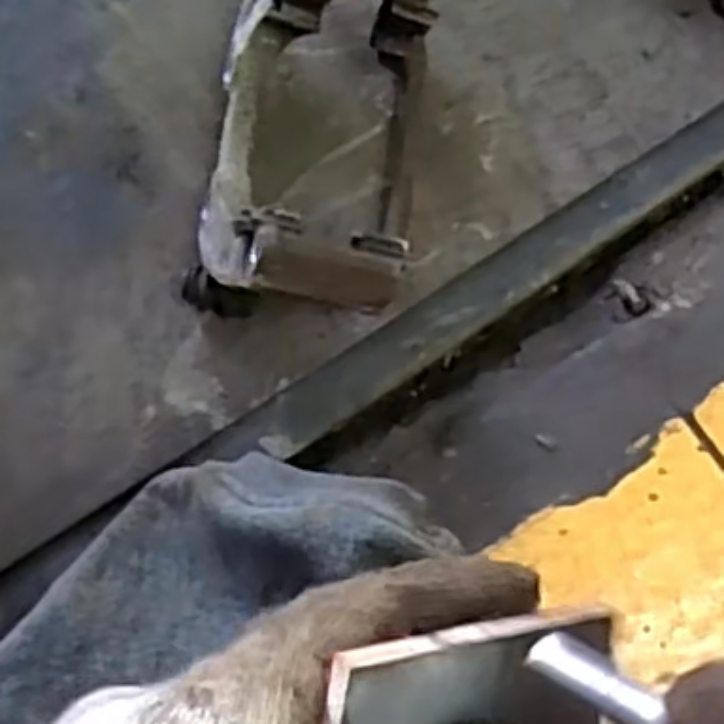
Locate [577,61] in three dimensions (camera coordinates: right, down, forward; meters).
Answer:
(0.125, -0.173, 0.610)

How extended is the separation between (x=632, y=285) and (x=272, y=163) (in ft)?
0.69

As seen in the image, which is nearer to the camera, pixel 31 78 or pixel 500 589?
pixel 500 589

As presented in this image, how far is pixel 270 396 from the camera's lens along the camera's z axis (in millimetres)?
561

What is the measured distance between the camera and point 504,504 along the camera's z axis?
526 millimetres

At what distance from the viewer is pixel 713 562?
506 mm

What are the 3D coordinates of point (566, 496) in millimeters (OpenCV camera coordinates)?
(102, 67, 526)

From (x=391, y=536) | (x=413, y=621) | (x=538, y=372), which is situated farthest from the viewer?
(x=538, y=372)

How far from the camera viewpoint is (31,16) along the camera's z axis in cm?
61.4

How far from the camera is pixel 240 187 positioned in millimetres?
549

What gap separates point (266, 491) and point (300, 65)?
267 mm

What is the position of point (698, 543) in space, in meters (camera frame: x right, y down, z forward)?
(0.162, 0.088, 0.510)

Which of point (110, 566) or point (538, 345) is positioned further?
point (538, 345)

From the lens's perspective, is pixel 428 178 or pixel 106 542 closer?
pixel 106 542

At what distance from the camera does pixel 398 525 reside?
1.463 ft

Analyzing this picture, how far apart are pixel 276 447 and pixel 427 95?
0.22m

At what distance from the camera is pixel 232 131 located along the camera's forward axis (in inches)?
22.25

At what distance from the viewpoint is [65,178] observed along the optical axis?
58.6 centimetres

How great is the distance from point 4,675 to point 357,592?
0.858 ft

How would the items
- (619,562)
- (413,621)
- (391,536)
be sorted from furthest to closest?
(619,562), (391,536), (413,621)

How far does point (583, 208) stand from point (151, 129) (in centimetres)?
24.6

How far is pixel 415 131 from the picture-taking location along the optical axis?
582 millimetres

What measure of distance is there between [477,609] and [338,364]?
1.154ft
